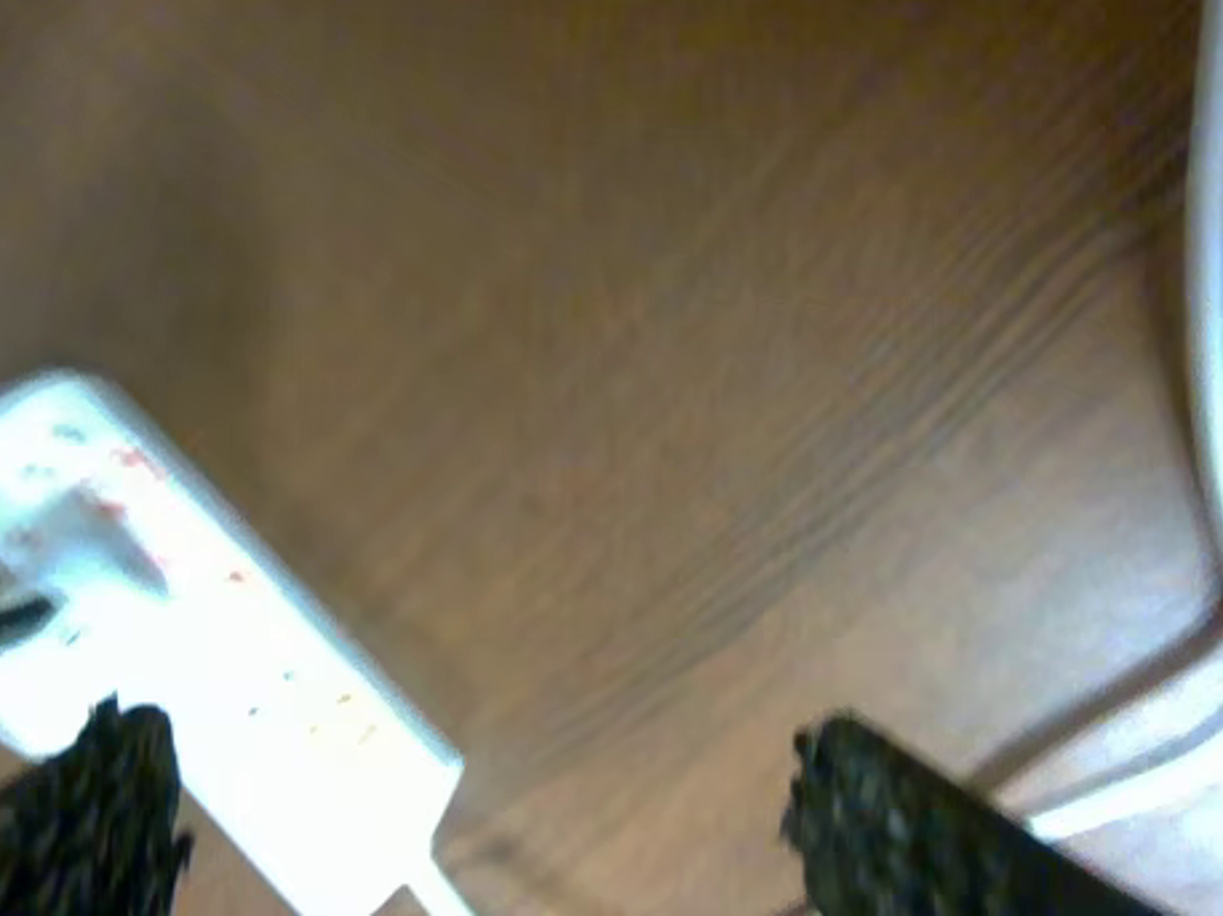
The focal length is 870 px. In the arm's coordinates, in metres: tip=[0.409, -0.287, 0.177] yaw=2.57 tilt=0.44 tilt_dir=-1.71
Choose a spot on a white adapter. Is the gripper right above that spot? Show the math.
White adapter: at (190, 631)
Where the gripper would land: (614, 526)
Error right in the image ~ -0.129 m
Error up in the image ~ -0.033 m
Image right, in the arm's axes = (cos(yaw), sin(yaw)) = (cos(2.57), sin(2.57)) = (-0.841, 0.541)
Image up, in the arm's axes = (-sin(yaw), cos(yaw)) = (-0.541, -0.841)
Move = error right * image right + error up * image up = -0.129 * (-0.841, 0.541) + (-0.033) * (-0.541, -0.841) = (0.126, -0.042) m
New position = tip + move = (0.409, -0.287) + (0.126, -0.042) = (0.535, -0.329) m
Length of the move = sqrt(0.126**2 + (-0.042)**2) = 0.133 m
Lined up (within 0.02 m)? 0.133 >= 0.02, so no
